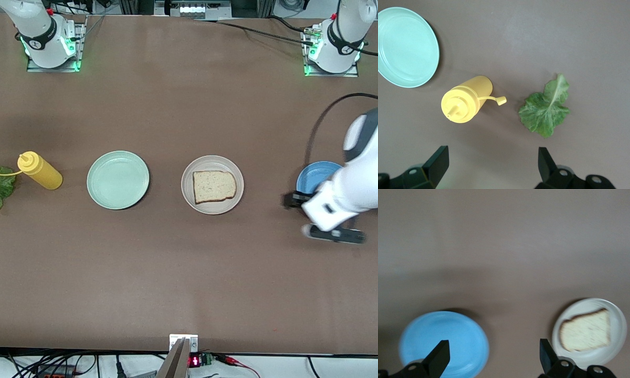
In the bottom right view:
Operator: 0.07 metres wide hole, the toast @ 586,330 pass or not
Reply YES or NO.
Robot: NO
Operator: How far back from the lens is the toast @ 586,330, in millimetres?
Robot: 409 millimetres
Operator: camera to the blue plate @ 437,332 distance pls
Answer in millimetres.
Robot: 373 millimetres
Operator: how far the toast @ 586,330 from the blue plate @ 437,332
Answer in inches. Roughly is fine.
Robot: 15 inches
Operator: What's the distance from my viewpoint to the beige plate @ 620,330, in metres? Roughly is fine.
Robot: 0.41 metres
